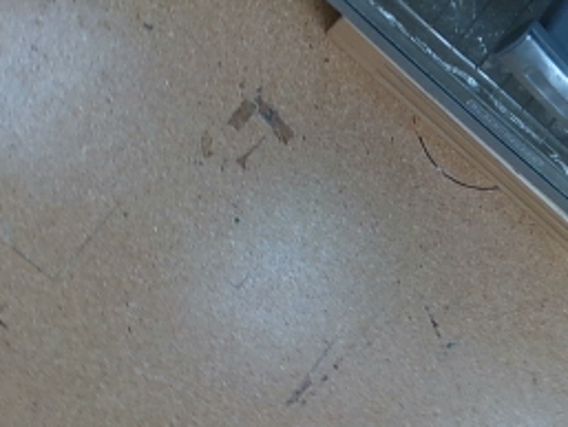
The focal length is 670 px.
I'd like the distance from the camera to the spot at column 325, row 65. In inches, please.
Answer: 19.8 in
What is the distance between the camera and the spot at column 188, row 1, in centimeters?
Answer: 48.8 cm
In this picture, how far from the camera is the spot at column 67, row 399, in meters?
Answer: 0.507 m
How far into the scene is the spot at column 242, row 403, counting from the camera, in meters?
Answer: 0.522 m
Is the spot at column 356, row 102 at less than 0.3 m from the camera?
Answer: no
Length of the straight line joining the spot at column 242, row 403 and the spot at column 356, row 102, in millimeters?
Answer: 246 mm
